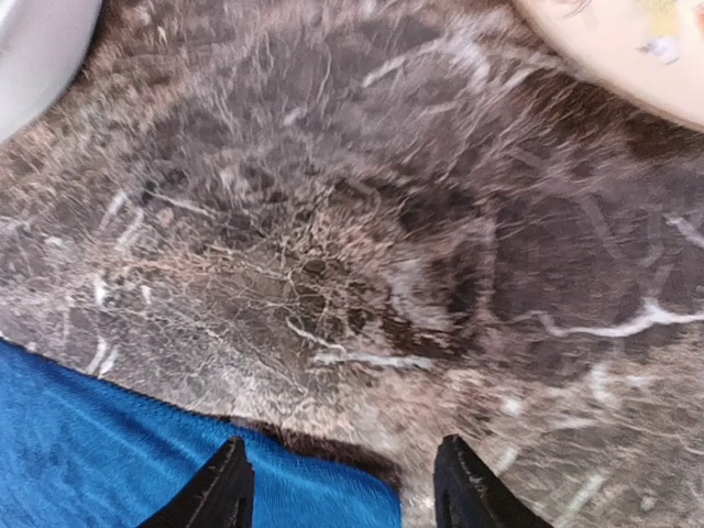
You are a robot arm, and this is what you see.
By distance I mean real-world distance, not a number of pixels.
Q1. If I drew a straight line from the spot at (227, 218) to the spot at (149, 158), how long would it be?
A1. 0.055 m.

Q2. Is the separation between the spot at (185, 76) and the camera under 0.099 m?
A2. No.

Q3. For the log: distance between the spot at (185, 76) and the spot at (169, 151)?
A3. 0.040 m.

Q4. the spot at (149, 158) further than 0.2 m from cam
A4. No.

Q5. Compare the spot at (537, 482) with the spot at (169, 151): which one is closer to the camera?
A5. The spot at (537, 482).

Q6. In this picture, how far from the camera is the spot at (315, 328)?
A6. 0.148 m.

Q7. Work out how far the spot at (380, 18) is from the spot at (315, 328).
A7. 0.143 m.

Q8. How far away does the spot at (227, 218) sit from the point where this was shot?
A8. 0.154 m.

